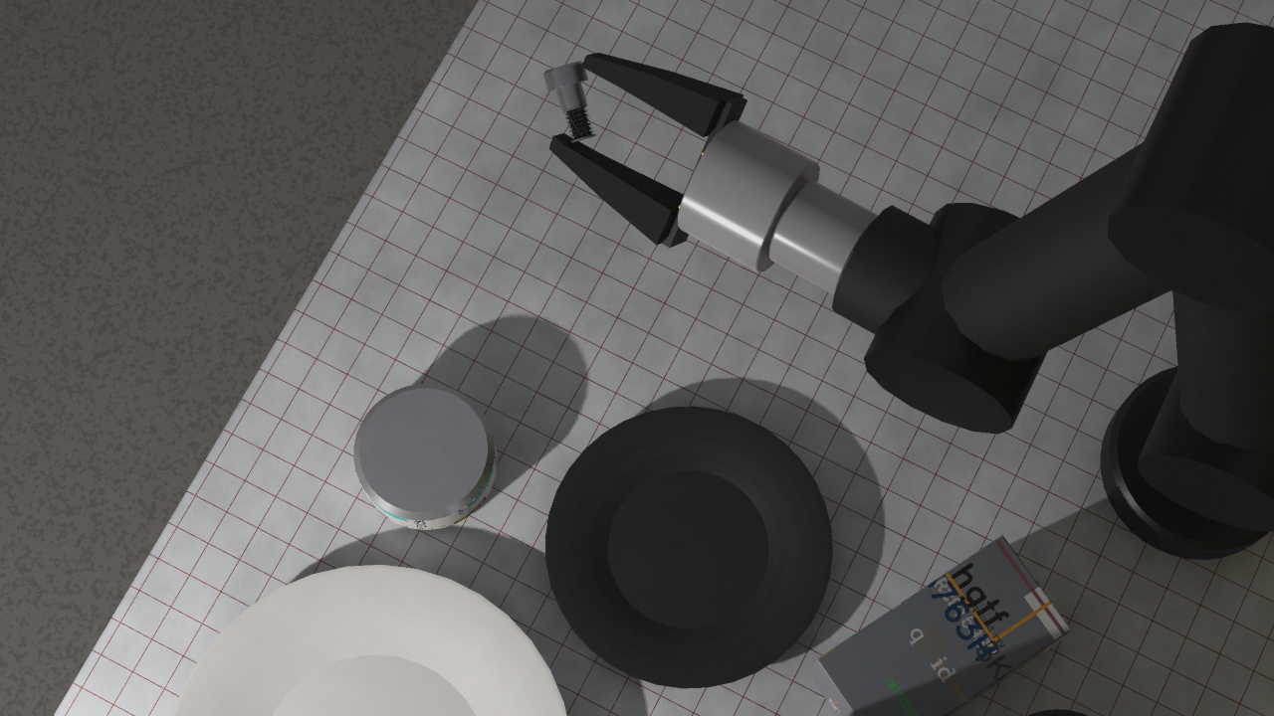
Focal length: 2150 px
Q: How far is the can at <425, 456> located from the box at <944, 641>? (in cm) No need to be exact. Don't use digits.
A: thirty-two centimetres
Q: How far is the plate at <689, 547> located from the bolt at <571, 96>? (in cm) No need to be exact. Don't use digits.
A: twenty-eight centimetres
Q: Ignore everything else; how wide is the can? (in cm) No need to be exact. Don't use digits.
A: eight centimetres
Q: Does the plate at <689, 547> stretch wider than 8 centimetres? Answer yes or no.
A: yes
